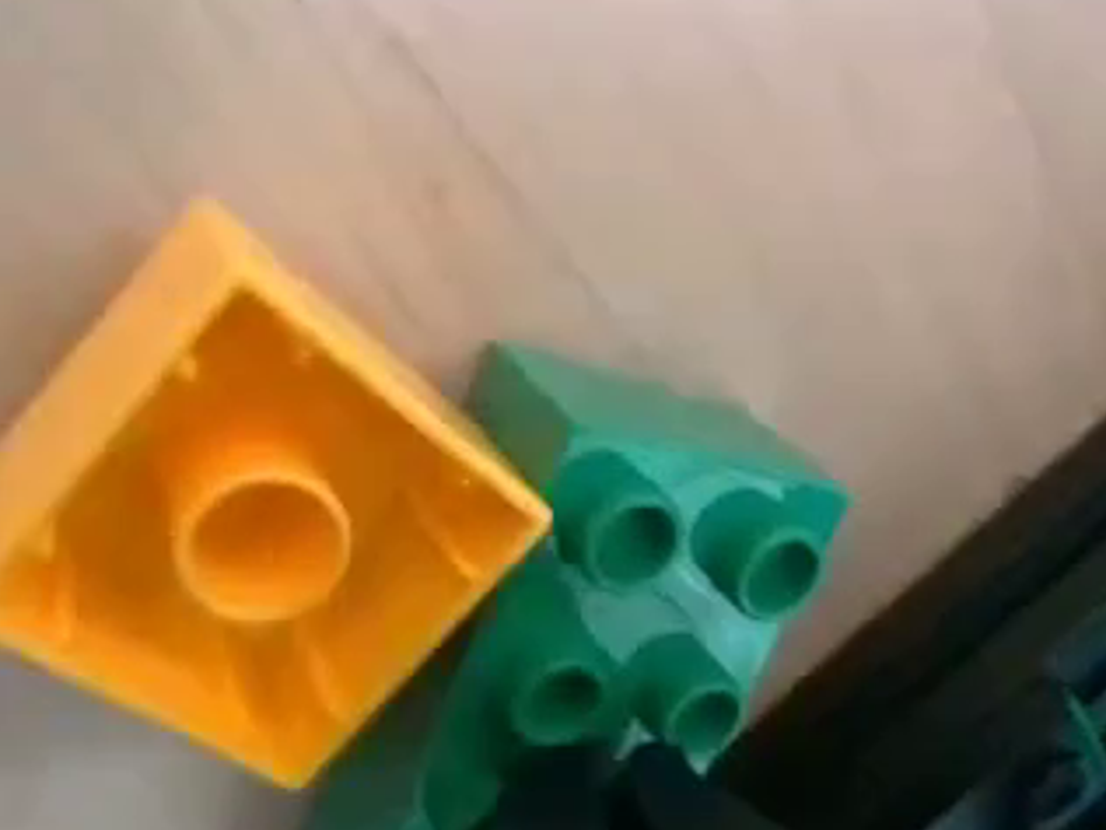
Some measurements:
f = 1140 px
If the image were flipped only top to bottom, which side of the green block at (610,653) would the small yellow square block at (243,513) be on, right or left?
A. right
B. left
B. left

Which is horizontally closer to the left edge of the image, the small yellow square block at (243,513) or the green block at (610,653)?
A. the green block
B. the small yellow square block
B. the small yellow square block

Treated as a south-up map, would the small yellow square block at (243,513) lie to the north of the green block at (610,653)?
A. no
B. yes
A. no

